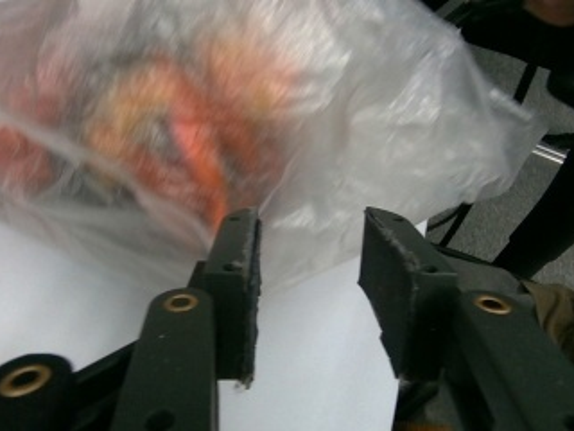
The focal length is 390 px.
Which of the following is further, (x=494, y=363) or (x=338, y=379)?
(x=338, y=379)

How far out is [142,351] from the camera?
0.188 feet

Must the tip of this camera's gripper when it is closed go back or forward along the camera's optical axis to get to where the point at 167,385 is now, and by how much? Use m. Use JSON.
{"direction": "back", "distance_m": 0.063}

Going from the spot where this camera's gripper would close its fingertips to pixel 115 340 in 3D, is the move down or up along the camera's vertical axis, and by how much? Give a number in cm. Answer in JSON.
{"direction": "down", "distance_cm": 6.1}

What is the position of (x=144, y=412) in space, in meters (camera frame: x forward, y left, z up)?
(0.047, 0.017, -0.024)

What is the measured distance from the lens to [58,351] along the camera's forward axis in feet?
0.67

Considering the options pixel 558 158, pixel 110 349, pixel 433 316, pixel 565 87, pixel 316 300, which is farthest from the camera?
pixel 558 158

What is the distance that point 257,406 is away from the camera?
206mm

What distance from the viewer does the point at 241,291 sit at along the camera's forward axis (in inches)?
2.94

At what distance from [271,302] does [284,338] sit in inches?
0.88

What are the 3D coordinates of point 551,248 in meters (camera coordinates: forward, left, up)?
(0.497, -0.335, -0.042)

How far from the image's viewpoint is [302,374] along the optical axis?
218mm

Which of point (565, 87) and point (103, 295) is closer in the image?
point (103, 295)

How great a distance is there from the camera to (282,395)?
0.21m

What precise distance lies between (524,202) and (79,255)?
1.26m

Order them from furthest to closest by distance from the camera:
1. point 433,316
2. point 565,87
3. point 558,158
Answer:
point 558,158 > point 565,87 > point 433,316

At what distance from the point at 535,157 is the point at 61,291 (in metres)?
1.42

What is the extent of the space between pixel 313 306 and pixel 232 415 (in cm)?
7.6

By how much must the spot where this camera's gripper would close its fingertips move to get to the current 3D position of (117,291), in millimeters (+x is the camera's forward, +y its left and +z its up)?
(111, 106, -37)

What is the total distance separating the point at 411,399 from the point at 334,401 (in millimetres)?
153

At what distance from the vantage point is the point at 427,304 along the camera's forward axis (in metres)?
0.07

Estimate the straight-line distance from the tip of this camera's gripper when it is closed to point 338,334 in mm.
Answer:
137

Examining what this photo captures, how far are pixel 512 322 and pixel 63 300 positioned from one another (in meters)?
0.23

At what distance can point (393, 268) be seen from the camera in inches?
3.35

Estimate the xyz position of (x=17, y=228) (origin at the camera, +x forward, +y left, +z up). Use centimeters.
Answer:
(23.2, 16.5, -0.8)

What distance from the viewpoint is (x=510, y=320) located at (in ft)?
0.22

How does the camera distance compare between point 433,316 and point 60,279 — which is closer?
point 433,316
